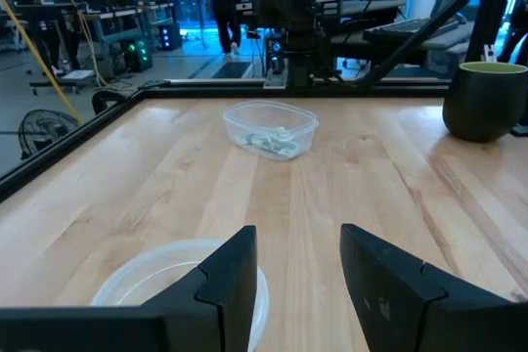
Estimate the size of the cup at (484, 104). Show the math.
Actual size ≈ 12.5 cm
Edges: (479, 142), (490, 63)
Size in pixels = √((490 - 479)² + (142 - 63)²) = 80 px
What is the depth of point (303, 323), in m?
0.227
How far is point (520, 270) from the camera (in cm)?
26.2
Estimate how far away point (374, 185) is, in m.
0.383
